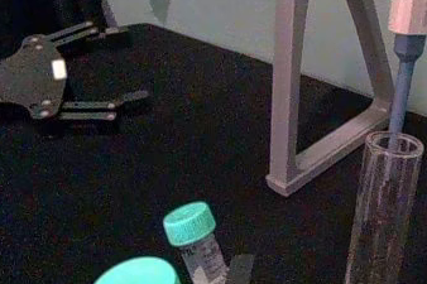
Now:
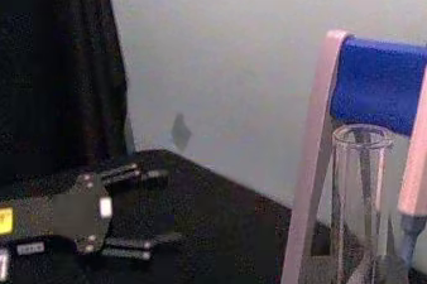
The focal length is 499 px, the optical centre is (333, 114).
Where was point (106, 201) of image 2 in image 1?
[59, 63]
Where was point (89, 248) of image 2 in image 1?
[44, 113]
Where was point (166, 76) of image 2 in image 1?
out of view
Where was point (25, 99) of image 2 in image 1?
out of view
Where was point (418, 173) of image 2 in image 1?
out of view
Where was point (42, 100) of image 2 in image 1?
out of view
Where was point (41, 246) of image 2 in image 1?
out of view
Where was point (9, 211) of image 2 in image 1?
out of view
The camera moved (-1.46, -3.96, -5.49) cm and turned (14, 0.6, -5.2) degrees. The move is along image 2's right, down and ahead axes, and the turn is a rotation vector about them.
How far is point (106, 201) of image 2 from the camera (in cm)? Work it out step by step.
Same point in image 1: (59, 63)
Lens distortion: small
Corrected for the turn = (59, 63) rotated by (-14, -0.6, 5.2) degrees = (53, 160)
Disparity in x = 53 − 106 = -53 px
Pixels from centre = 53 − 333 = -280 px
Depth = (focal length × move right − pixels from centre × move ahead) ÷ disparity = (499 × (-1.46) − (-280) × (-5.49)) ÷ (-53) = (-728.54 − 1537.2) ÷ (-53) = -2265.74 ÷ (-53) = 42.7 cm
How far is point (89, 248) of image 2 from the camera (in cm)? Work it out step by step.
Same point in image 1: (44, 113)
Lens distortion: small
Corrected for the turn = (44, 113) rotated by (-14, -0.6, 5.2) degrees = (26, 210)
Disparity in x = 26 − 89 = -63 px
Pixels from centre = 26 − 333 = -307 px
Depth = (focal length × move right − pixels from centre × move ahead) ÷ disparity = (499 × (-1.46) − (-307) × (-5.49)) ÷ (-63) = (-728.54 − 1685.43) ÷ (-63) = -2413.97 ÷ (-63) = 38.3 cm
